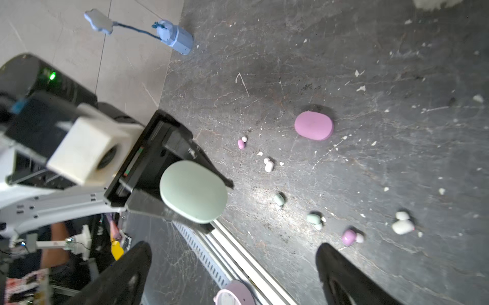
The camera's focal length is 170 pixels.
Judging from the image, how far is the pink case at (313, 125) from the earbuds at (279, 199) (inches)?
5.5 inches
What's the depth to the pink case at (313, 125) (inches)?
11.0 inches
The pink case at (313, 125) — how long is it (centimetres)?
6.0 centimetres
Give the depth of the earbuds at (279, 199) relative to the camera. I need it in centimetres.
32.4 centimetres
